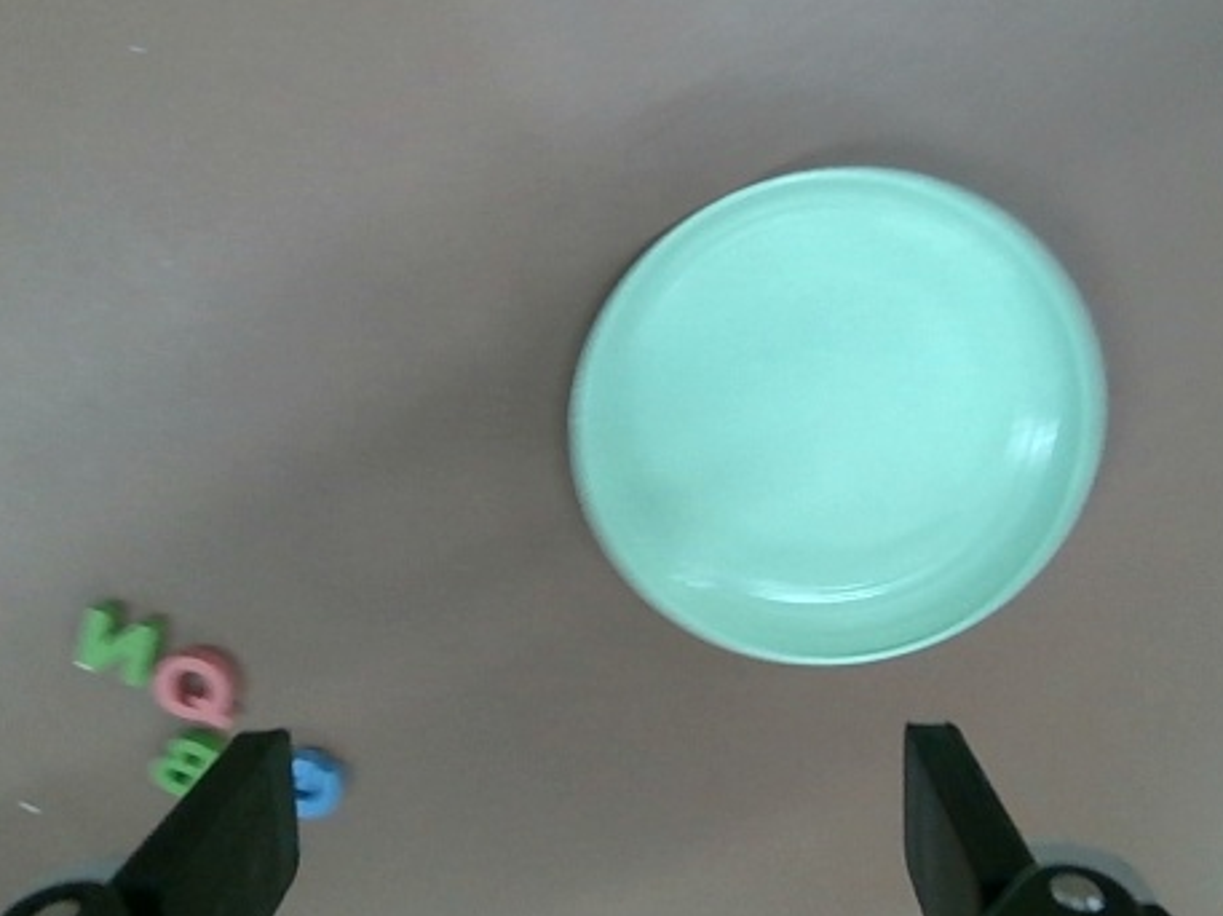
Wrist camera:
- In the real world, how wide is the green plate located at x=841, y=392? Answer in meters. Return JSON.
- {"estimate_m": 0.200}
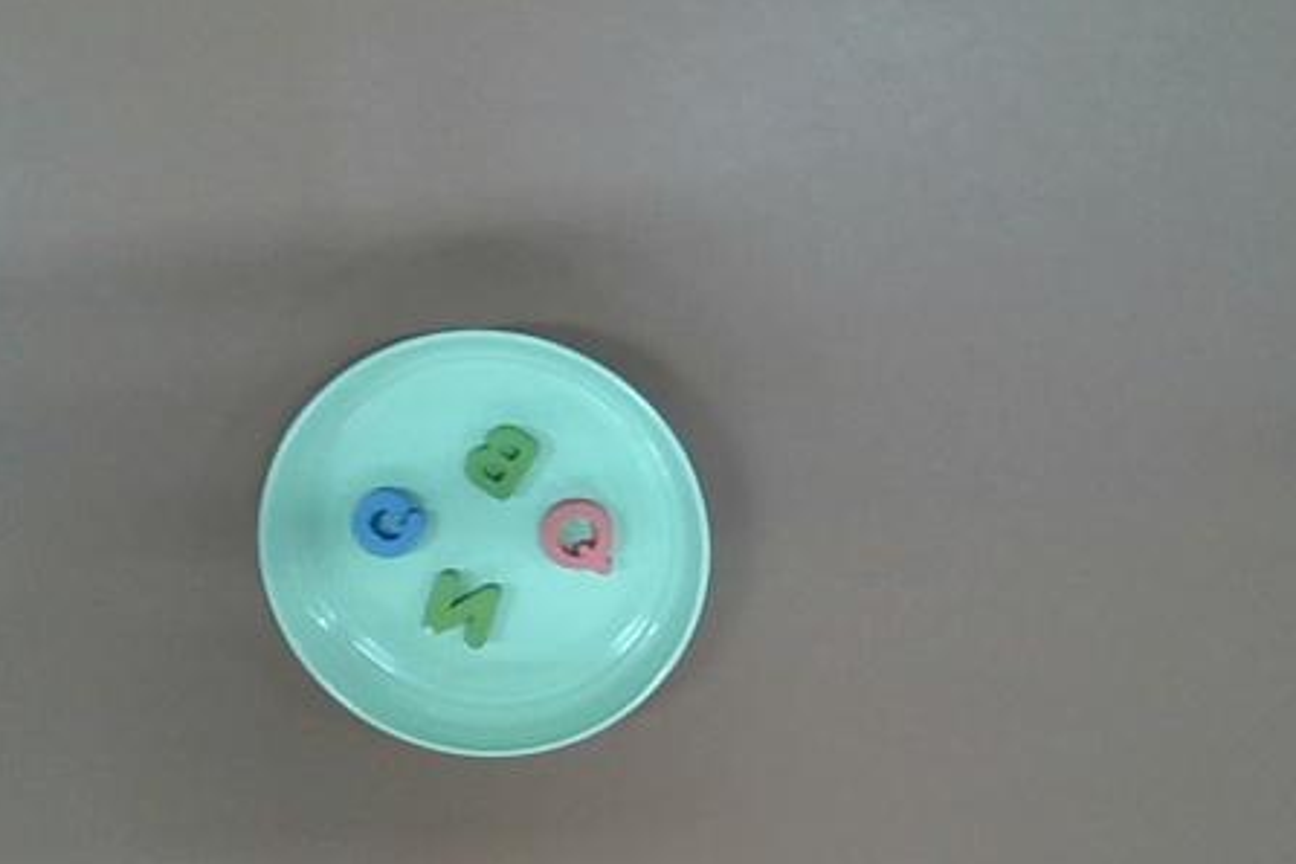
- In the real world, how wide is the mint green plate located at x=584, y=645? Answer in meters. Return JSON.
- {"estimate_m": 0.198}
